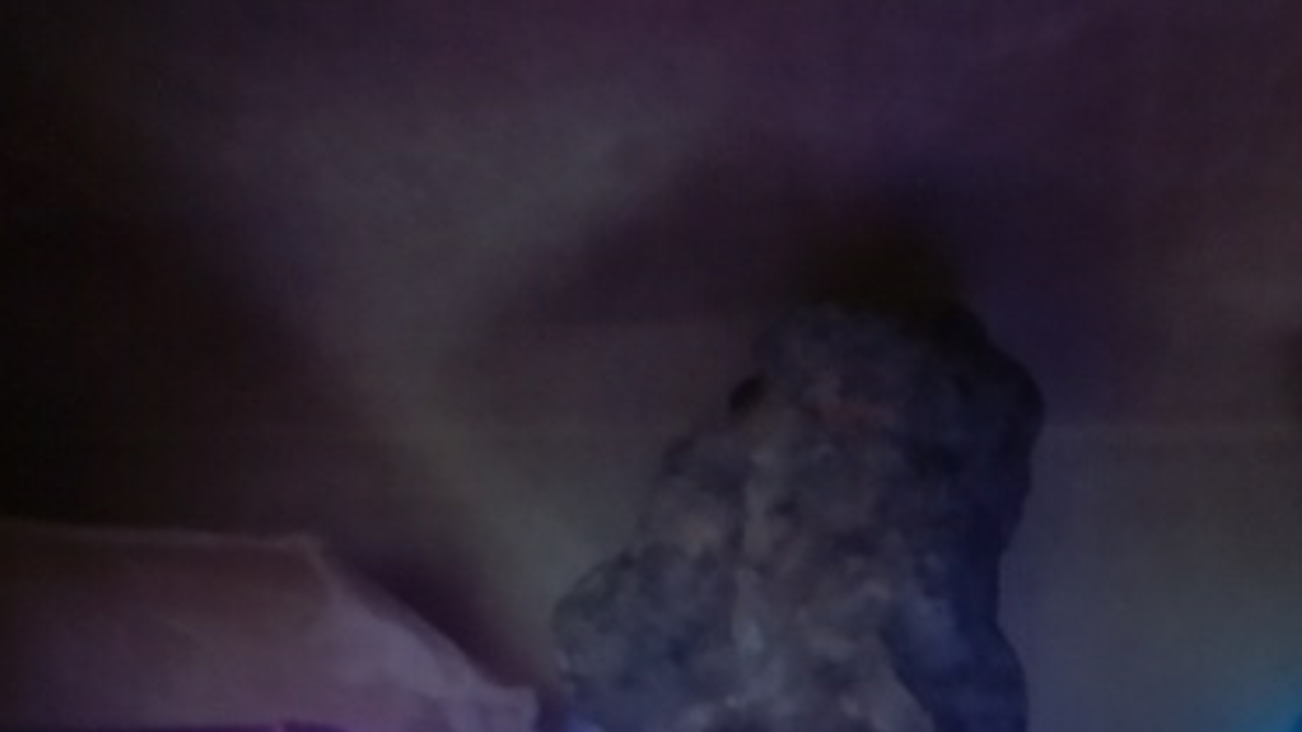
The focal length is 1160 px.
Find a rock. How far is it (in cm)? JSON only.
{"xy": [792, 611], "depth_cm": 7.2}
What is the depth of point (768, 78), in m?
0.09
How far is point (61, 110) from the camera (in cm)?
9.4
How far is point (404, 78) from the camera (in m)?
0.09
